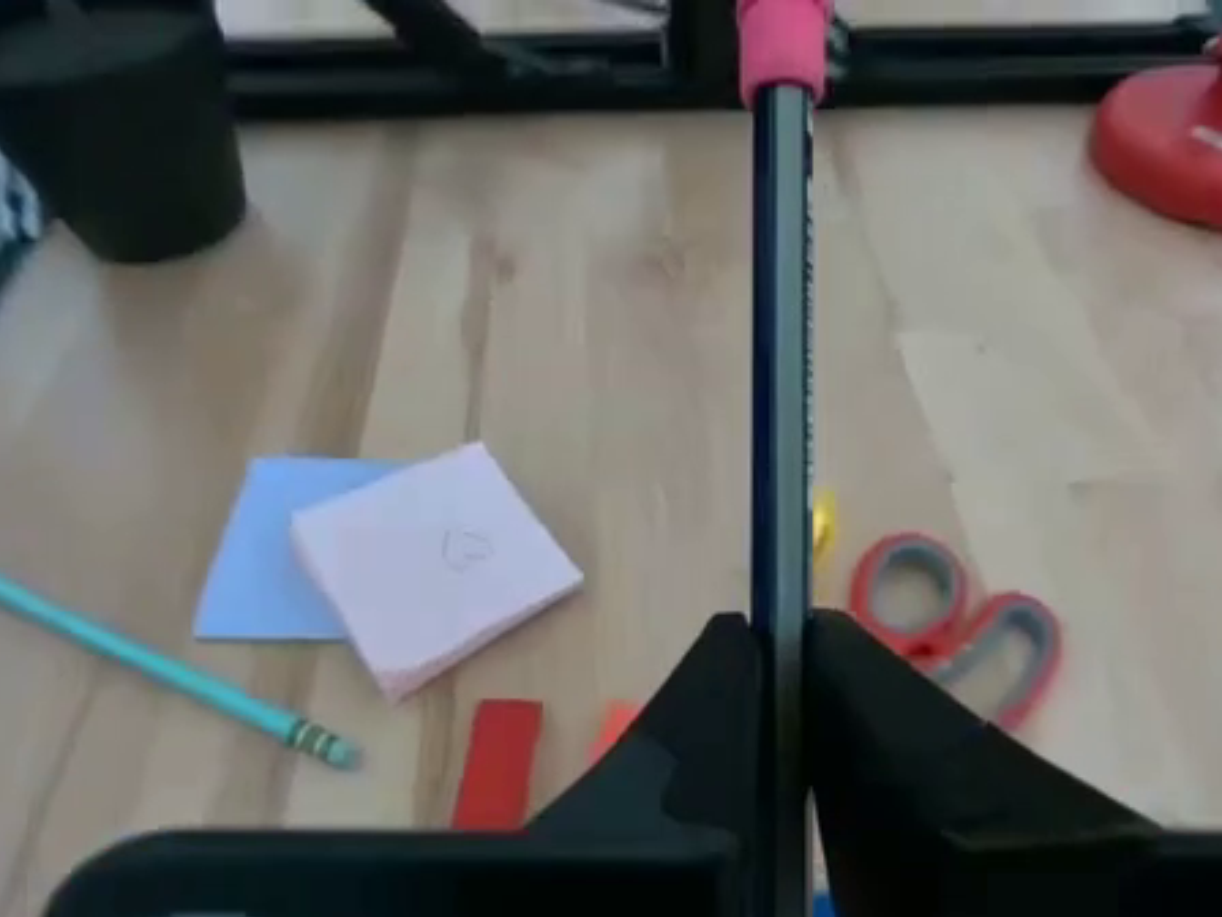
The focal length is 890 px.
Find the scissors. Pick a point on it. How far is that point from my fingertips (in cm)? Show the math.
Where the fingertips would meet: pixel (772, 646), depth ≈ 10.9 cm
Scissors: pixel (950, 642), depth ≈ 29.5 cm
Ahead = object depth - fingertip depth = 29.5 - 10.9 = 18.6 cm
Right of the fingertips ≈ 7.7 cm
Down from the fingertips ≈ 3.1 cm
Straight-line distance = sqrt(ahead^2 + right^2 + down^2) = sqrt(18.6^2 + 7.7^2 + 3.1^2) = 20.4 cm
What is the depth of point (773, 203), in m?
0.104
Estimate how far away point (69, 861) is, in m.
0.252
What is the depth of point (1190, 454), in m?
0.363
